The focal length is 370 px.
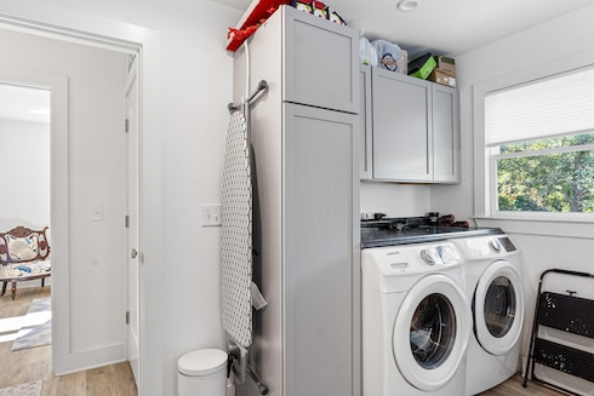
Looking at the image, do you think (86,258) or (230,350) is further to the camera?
(86,258)

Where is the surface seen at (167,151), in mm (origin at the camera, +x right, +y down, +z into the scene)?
(-697, -248, 2002)

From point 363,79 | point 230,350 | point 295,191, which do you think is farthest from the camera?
point 363,79

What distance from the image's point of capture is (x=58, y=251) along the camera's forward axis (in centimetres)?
265

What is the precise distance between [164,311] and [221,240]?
1.59ft

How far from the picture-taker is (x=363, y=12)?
2.28m

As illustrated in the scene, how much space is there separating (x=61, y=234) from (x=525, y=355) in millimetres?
3412

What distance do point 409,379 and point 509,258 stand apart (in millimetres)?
1157

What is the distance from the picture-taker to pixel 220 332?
2153mm

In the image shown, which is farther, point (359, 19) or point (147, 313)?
point (359, 19)

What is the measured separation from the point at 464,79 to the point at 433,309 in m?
1.92

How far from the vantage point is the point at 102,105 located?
2.81m

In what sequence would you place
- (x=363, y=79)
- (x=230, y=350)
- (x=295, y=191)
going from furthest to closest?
(x=363, y=79), (x=230, y=350), (x=295, y=191)

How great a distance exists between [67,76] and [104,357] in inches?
82.3

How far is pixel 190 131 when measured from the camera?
2064 mm

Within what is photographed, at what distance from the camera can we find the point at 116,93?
2.86 meters

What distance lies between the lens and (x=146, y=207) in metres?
1.93

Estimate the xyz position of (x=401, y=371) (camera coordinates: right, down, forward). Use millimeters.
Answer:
(517, 853, 1775)

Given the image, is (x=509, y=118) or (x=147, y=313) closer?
(x=147, y=313)

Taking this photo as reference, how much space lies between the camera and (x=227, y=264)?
201 cm

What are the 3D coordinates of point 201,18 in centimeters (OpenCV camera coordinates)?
(-54, -102, 211)

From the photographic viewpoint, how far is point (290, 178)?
1.69 meters

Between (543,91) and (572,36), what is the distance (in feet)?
1.15
